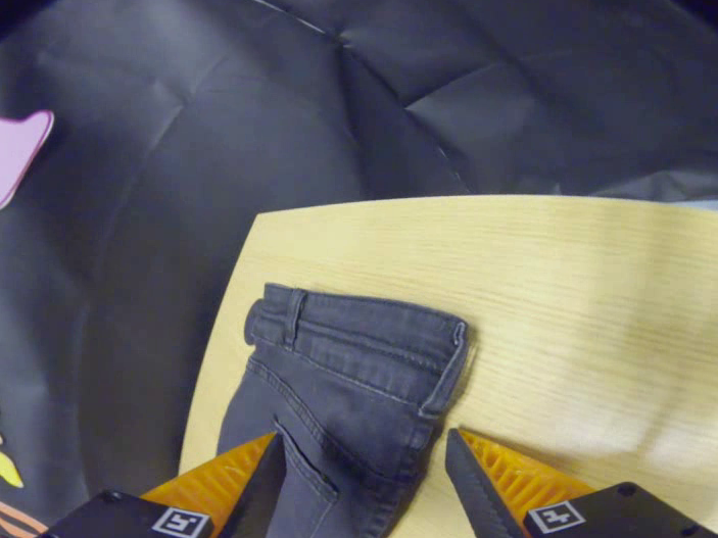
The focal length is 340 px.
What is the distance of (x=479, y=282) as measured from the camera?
16.2cm

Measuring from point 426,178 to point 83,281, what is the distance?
71.2cm

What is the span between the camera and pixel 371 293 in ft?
0.722

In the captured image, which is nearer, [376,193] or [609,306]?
[609,306]

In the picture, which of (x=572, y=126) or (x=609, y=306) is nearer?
(x=609, y=306)

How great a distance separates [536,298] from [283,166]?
0.469m

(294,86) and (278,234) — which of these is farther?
(294,86)

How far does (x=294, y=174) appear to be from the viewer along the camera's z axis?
515 mm

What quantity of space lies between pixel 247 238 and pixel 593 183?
0.841 meters

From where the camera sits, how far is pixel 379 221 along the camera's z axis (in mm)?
248

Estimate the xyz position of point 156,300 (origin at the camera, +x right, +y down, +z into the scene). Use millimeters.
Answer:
(-291, 43, 404)

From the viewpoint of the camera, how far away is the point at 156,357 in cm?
40.0

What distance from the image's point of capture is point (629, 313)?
9.8 centimetres

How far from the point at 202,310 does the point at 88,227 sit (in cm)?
23.1

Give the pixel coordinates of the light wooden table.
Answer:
[626,337]

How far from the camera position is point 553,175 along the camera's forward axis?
709mm

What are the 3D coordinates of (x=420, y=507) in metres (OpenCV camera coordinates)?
(0.032, 0.137, 0.122)

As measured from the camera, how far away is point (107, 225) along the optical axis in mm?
350
